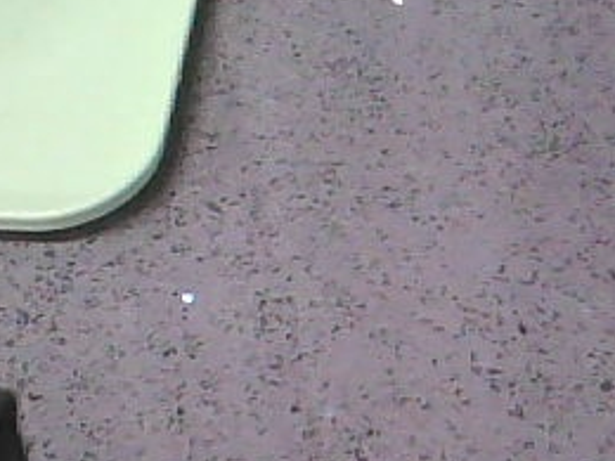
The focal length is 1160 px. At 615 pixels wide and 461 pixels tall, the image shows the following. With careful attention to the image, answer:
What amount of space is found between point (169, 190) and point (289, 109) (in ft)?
0.163

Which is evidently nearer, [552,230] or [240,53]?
[552,230]

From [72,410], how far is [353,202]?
0.336 feet

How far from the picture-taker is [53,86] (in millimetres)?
386

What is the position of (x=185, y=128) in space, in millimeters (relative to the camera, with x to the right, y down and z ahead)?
(-39, -33, 375)

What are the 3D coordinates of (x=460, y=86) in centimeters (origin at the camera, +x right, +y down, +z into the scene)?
(5.1, -4.8, 38.2)

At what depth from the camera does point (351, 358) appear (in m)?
0.319

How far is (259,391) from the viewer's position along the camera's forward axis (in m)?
0.314

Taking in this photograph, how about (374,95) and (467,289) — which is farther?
(374,95)

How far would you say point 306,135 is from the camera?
37.1cm

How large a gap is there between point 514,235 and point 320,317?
0.208 ft

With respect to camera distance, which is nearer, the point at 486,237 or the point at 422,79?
the point at 486,237

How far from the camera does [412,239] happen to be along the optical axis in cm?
34.3

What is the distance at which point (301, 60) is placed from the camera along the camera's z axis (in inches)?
15.46

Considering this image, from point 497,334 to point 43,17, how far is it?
19.8 centimetres

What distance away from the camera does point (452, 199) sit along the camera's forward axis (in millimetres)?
352

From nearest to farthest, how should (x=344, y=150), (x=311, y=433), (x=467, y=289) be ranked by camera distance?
(x=311, y=433)
(x=467, y=289)
(x=344, y=150)

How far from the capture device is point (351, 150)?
14.43 inches

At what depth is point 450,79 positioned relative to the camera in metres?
0.385

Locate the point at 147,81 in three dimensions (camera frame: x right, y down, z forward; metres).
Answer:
(-0.053, -0.049, 0.384)

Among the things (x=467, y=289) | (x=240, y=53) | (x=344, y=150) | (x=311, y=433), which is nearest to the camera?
(x=311, y=433)

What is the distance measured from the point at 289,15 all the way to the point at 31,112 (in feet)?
0.314

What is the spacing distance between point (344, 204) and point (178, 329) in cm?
6.4
